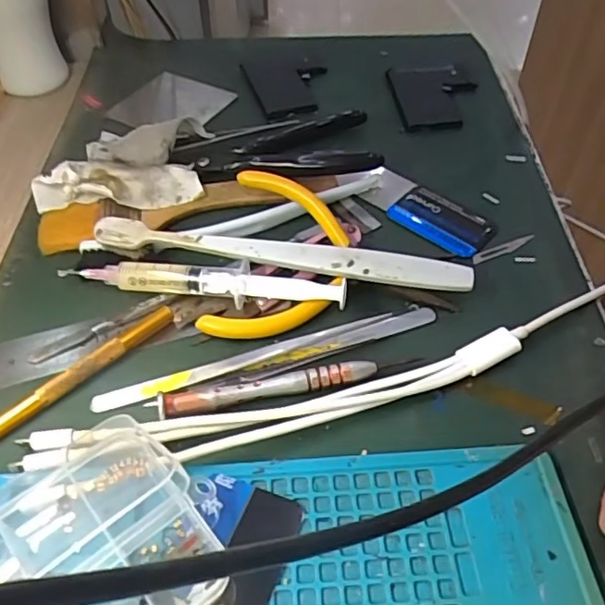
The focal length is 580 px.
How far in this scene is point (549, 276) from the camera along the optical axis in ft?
0.943

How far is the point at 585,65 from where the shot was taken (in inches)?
34.98

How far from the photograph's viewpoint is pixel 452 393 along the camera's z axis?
249 millimetres

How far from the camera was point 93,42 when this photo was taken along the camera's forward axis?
17.32 inches

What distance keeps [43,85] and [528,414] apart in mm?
388

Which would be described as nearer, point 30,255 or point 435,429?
point 435,429

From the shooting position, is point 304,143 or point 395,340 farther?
point 304,143

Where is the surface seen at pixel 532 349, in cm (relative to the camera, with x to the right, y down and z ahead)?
(10.3, 2.1, 26.0)

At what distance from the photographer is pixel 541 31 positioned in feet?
3.168

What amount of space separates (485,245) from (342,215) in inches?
3.16

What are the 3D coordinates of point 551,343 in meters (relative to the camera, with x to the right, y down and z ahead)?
(0.113, 0.019, 0.263)

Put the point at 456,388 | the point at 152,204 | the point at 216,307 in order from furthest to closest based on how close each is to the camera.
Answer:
the point at 152,204 → the point at 216,307 → the point at 456,388

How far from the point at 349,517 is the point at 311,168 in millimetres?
192

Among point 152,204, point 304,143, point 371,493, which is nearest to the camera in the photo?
point 371,493

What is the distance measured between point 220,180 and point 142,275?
87 millimetres

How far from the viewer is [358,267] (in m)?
0.275

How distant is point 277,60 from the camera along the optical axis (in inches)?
16.95

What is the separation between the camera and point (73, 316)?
28.2cm

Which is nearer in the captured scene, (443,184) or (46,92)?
(443,184)

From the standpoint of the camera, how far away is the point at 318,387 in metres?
0.249

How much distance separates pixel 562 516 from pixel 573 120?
0.860 m

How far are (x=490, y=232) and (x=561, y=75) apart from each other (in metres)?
0.761

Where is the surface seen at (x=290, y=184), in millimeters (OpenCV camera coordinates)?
(-6, -62, 305)
